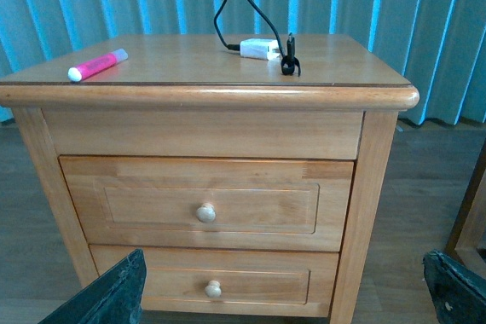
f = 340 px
> Compared with the jaws, is the honey-wood drawer at (x=281, y=134) on the left or the right?
right
> Compared with the jaws, is the marker at (x=89, y=68) on the left or the right?
left
> Compared with the jaws, is the round knob at (x=213, y=292) on the left or the right?
left
